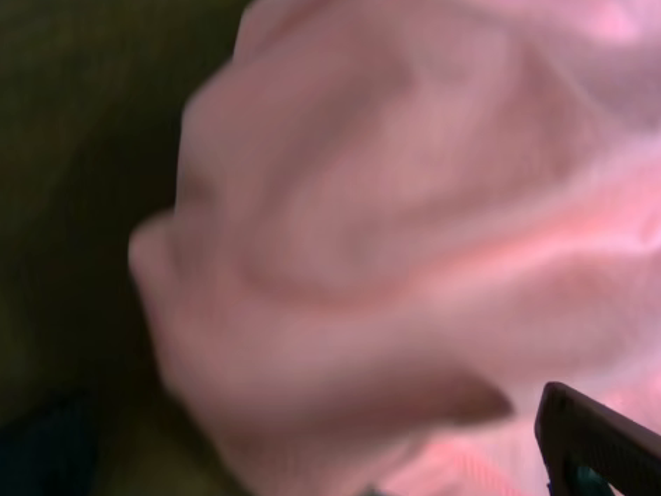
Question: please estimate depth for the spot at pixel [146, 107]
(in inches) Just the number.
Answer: 4.8

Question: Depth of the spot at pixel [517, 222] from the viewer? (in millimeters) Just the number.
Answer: 141

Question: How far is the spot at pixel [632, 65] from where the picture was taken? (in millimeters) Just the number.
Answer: 170

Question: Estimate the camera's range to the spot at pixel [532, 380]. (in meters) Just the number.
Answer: 0.132

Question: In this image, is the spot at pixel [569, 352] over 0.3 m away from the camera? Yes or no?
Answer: no

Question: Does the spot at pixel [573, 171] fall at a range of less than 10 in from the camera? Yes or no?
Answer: yes

